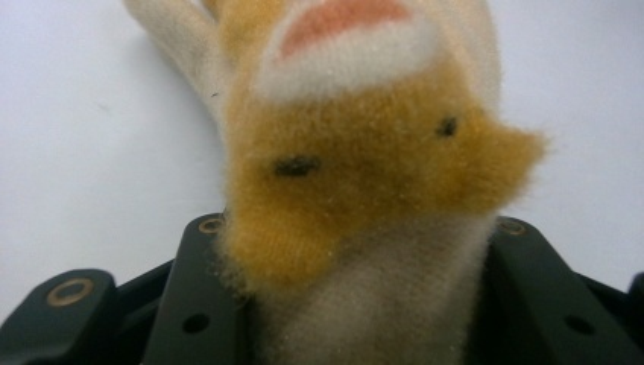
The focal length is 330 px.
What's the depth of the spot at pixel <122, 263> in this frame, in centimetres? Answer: 10.9 centimetres
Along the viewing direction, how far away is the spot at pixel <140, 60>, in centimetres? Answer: 12.6 centimetres
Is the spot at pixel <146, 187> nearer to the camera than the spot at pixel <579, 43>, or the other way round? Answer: the spot at pixel <146, 187>
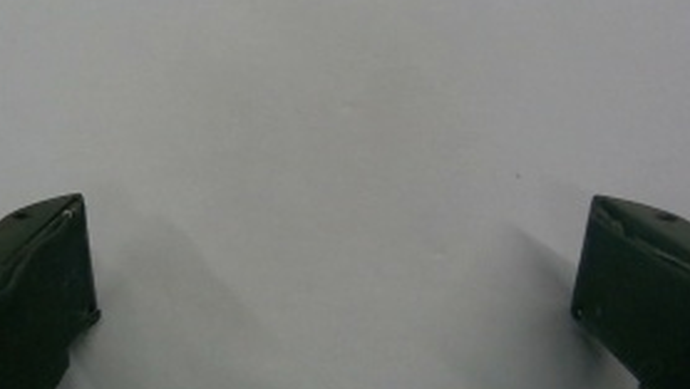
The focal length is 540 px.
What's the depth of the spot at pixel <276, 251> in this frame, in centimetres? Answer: 10.6 centimetres
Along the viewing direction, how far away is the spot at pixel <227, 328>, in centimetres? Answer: 9.8 centimetres
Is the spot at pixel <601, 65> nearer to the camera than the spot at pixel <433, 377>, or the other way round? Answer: the spot at pixel <433, 377>
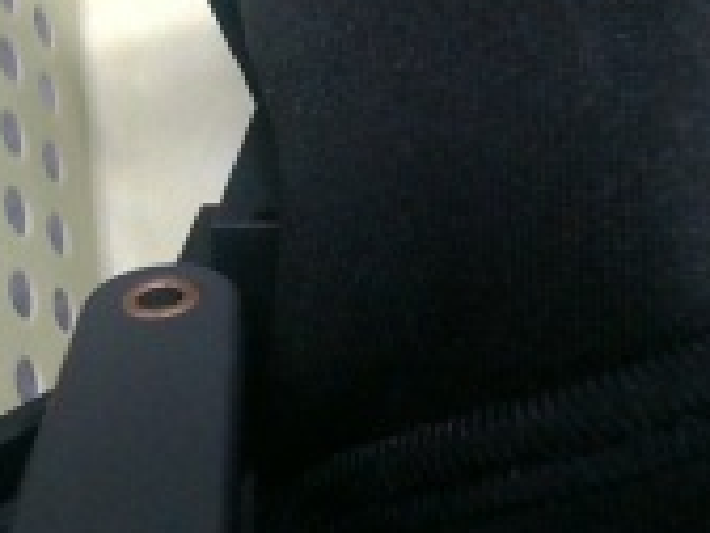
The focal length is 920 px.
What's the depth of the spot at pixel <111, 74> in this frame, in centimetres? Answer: 21.0 centimetres
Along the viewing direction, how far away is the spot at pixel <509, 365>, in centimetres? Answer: 6.9 centimetres
